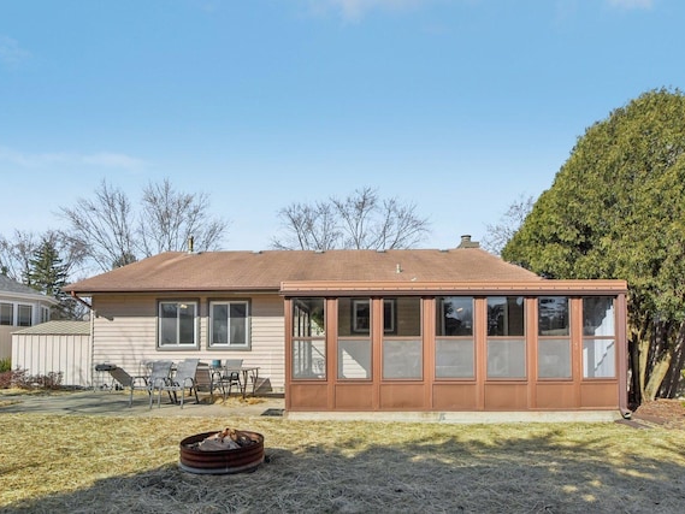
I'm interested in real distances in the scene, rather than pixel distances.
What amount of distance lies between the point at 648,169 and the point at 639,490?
6603mm

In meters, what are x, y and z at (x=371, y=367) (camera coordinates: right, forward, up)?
(0.49, 8.98, -1.88)

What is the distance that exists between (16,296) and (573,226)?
59.8 feet

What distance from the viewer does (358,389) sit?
352 inches

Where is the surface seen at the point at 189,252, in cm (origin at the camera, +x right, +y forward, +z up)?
(-477, 1644, 15)

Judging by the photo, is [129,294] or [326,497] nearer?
[326,497]

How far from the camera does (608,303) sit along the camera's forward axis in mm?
9082

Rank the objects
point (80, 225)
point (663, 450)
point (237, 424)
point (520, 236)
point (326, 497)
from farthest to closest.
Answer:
point (80, 225) > point (520, 236) > point (237, 424) > point (663, 450) > point (326, 497)

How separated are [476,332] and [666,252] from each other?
11.9ft

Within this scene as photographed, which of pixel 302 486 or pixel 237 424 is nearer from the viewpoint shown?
pixel 302 486

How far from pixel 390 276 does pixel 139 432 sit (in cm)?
723

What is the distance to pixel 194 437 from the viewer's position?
239 inches

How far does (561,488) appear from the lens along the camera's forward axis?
5196 mm

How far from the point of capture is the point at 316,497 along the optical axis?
493 cm

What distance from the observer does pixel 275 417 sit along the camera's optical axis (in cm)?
924

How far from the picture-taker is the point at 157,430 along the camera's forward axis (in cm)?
811

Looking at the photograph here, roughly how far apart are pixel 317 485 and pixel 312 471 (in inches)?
19.9

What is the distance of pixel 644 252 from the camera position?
367 inches

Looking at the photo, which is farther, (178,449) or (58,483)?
(178,449)

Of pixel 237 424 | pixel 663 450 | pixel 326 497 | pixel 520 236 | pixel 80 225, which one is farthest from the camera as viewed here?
pixel 80 225

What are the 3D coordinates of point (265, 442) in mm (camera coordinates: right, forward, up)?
(-1056, 7233, -2539)

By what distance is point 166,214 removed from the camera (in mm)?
28818

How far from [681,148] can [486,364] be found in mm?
5312
